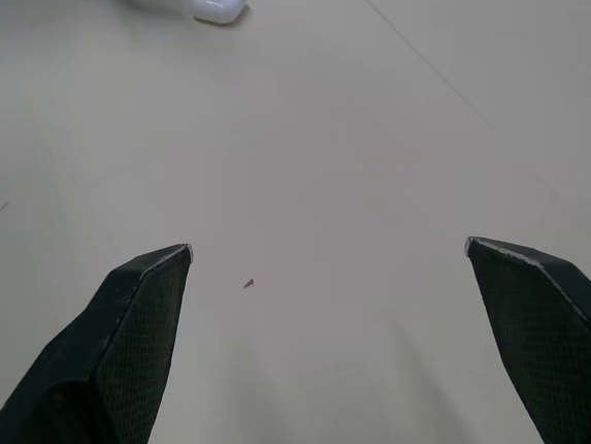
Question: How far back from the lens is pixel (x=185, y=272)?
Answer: 10.1 cm.

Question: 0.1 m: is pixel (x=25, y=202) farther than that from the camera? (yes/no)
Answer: Yes

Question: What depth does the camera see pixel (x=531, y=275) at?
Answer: Around 7.5 cm.

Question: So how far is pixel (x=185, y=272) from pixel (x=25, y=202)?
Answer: Estimated: 19.0 cm.

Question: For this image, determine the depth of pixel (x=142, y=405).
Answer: Roughly 7.1 cm from the viewpoint.

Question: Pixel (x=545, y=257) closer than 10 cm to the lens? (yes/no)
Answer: Yes

